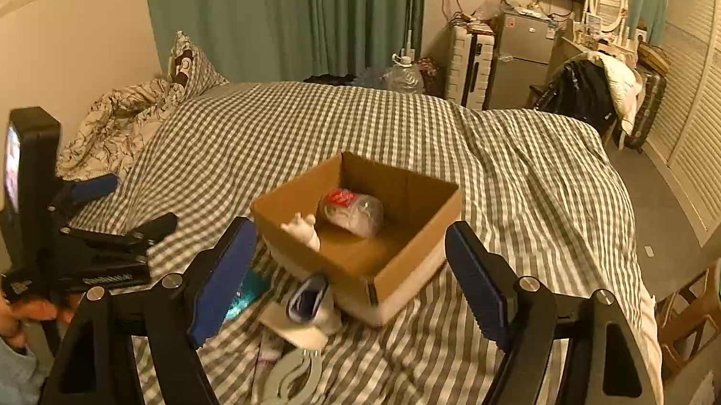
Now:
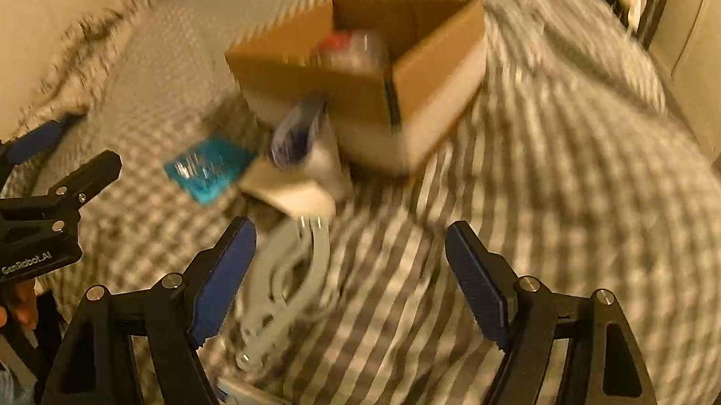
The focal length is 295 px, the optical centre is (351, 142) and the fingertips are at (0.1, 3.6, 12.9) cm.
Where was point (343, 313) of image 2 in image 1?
out of view
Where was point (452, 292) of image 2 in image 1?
out of view
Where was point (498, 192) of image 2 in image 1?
[443, 344]
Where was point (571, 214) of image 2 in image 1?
[488, 367]
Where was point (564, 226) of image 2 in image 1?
[480, 375]
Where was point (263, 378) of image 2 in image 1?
out of view
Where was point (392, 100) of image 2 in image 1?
[372, 292]
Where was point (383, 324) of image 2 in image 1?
out of view
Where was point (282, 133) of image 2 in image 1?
[294, 295]
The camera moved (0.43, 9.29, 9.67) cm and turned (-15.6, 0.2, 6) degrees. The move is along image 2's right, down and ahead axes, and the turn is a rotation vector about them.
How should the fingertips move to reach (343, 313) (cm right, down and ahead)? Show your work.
Match in image 1: out of view, so can't triangulate
Estimated depth ~ 17.5 cm
Right of the camera ~ -0.6 cm
Down from the camera ~ 11.5 cm
Offset = (right, down, depth) - fingertips = (-0.6, 11.5, 17.5) - (0.1, 3.6, 12.9) = (-0.7, 7.9, 4.6) cm
Between the fingers? no
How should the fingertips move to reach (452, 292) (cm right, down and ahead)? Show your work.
Match in image 1: out of view, so can't triangulate
Estimated depth ~ 15.9 cm
Right of the camera ~ 6.3 cm
Down from the camera ~ 9.3 cm
Offset = (right, down, depth) - fingertips = (6.3, 9.3, 15.9) - (0.1, 3.6, 12.9) = (6.2, 5.7, 3.0) cm
Between the fingers? no
